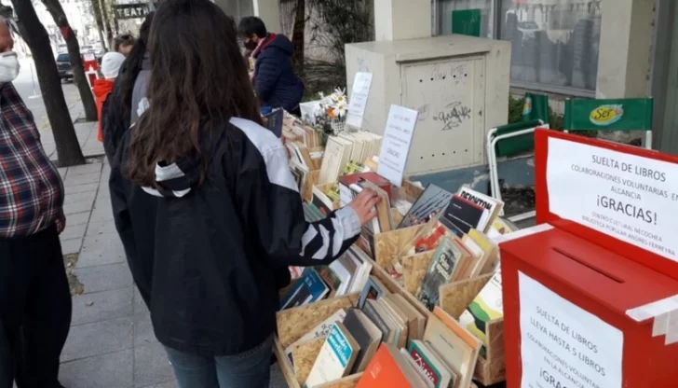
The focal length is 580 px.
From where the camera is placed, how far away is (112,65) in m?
5.40

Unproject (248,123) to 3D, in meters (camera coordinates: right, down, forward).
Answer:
(-0.24, -0.18, 1.51)

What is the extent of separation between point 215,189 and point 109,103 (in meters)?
1.80

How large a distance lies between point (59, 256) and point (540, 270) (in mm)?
2379

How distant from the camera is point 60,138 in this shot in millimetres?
8172

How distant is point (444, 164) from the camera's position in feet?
14.3

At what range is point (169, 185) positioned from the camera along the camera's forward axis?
148cm

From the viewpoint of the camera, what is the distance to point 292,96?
17.7 feet

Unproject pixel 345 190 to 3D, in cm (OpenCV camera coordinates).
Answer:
(3, -1, 227)

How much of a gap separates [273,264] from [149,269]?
1.45 ft

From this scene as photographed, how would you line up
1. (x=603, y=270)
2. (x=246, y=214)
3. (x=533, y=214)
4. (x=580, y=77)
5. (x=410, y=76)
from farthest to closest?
(x=580, y=77) > (x=410, y=76) > (x=533, y=214) > (x=246, y=214) > (x=603, y=270)

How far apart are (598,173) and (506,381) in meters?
0.57

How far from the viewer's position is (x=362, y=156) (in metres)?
2.77

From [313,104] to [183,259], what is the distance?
96.5 inches

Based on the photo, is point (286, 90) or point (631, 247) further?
point (286, 90)

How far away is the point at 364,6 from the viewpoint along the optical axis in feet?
34.8

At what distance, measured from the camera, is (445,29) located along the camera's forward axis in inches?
355

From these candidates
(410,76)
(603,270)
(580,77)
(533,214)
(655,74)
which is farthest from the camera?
(580,77)

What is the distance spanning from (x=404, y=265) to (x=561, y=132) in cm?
71

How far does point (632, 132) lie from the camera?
17.5 ft

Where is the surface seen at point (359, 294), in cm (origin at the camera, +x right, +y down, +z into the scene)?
(7, 33, 191)

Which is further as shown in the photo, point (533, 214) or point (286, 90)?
point (286, 90)

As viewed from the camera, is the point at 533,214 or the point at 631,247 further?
the point at 533,214
